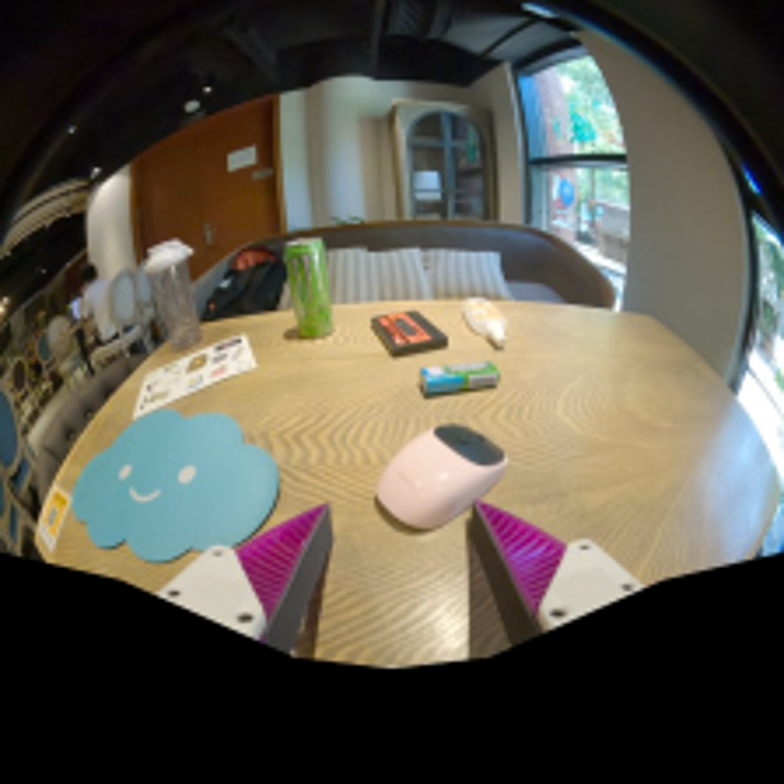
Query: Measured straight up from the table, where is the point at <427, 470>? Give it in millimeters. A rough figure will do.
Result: around 31 mm
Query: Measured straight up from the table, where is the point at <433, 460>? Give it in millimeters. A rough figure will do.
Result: around 32 mm
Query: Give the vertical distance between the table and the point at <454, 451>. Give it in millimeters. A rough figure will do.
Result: around 32 mm
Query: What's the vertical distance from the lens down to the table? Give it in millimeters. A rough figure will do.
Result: around 190 mm
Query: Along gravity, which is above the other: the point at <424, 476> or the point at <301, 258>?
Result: the point at <301, 258>
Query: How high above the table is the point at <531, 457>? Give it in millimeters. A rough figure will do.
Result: around 0 mm
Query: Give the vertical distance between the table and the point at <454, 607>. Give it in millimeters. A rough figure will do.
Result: around 0 mm
